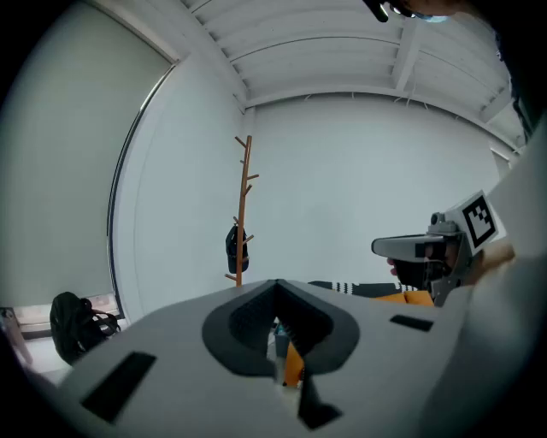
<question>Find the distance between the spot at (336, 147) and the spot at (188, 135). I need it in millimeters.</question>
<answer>Around 1308 mm, point to point.</answer>
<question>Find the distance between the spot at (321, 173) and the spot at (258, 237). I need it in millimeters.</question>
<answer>Around 868 mm, point to point.</answer>
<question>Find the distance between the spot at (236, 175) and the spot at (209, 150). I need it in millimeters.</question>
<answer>Around 422 mm, point to point.</answer>
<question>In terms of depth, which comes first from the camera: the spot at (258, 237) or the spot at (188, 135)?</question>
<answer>That would be the spot at (188, 135).</answer>
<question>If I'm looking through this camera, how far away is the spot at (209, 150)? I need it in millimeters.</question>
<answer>It's roughly 1009 mm from the lens.</answer>
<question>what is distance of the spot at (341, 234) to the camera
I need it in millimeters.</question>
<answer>The depth is 1035 mm.</answer>
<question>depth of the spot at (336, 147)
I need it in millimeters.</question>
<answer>Roughly 1094 mm.</answer>
